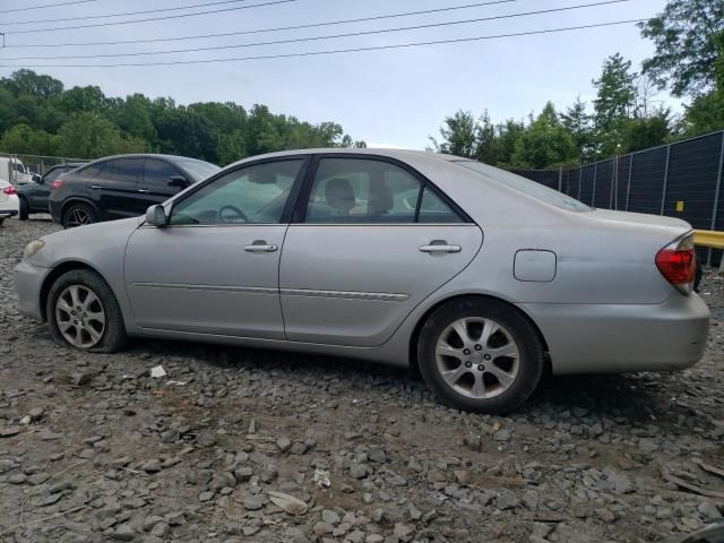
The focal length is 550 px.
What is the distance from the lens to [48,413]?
307cm

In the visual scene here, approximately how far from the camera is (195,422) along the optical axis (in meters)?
3.02

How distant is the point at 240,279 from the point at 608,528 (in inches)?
96.7

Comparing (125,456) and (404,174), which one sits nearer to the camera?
(125,456)

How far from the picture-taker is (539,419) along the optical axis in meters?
3.07

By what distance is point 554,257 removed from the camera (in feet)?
9.46

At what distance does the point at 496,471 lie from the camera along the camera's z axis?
8.39ft

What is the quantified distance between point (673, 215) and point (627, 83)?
4528 centimetres

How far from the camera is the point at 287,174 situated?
370 cm

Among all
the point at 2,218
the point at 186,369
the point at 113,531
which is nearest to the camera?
the point at 113,531

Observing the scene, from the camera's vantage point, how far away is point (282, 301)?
11.4 ft

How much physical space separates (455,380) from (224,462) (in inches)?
52.3

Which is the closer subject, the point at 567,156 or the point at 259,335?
the point at 259,335

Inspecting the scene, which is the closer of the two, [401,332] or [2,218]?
[401,332]

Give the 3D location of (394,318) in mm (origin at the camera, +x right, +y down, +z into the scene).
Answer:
(190, 277, 3221)

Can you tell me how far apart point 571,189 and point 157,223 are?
63.1 feet

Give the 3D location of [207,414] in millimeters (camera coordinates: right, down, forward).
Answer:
(-886, 821, 3135)

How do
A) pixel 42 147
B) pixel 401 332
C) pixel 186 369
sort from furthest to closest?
pixel 42 147, pixel 186 369, pixel 401 332

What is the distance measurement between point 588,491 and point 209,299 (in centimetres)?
252

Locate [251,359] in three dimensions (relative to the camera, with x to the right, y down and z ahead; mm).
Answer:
(-817, 650, 4051)

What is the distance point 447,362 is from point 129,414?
182 cm

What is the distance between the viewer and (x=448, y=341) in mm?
3137

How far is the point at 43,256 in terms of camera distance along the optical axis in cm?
417
